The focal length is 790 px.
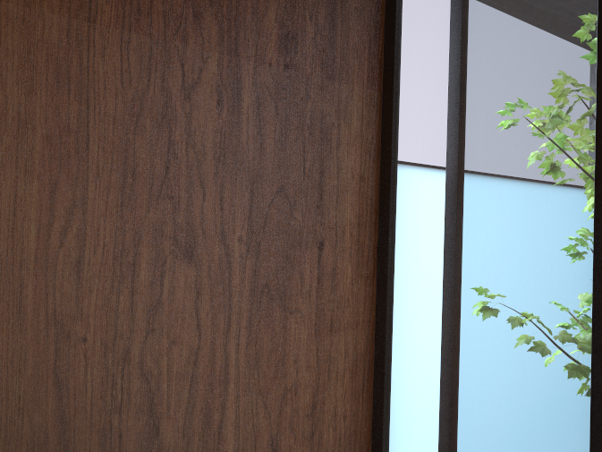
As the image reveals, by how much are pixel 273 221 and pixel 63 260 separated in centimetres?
68

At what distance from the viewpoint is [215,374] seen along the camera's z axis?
2130 millimetres

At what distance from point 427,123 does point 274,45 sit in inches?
23.3

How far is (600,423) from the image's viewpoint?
2.14m

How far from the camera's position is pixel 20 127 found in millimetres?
1692

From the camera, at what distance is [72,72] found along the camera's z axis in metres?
1.78

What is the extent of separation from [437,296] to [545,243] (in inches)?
15.5

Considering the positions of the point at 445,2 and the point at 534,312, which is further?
the point at 445,2

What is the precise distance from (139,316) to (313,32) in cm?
101

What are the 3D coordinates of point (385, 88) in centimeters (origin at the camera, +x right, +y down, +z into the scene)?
(28, -46, 263)

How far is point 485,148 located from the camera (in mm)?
2400

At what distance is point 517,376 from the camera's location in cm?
232

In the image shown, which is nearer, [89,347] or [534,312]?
[89,347]

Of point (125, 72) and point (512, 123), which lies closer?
point (125, 72)

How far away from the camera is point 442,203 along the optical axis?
8.19 ft

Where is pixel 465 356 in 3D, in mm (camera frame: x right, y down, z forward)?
(499, 395, 2434)

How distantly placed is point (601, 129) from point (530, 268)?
0.44 m

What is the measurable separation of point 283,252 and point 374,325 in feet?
1.67

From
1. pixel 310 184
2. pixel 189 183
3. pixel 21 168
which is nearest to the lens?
pixel 21 168

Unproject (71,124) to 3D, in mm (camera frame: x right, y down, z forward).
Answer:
(-521, -229, 1781)

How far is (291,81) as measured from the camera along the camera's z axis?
231 centimetres

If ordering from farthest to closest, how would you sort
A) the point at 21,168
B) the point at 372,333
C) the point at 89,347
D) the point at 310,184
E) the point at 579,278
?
the point at 372,333 > the point at 310,184 > the point at 579,278 > the point at 89,347 > the point at 21,168

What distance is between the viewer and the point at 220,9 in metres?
2.10
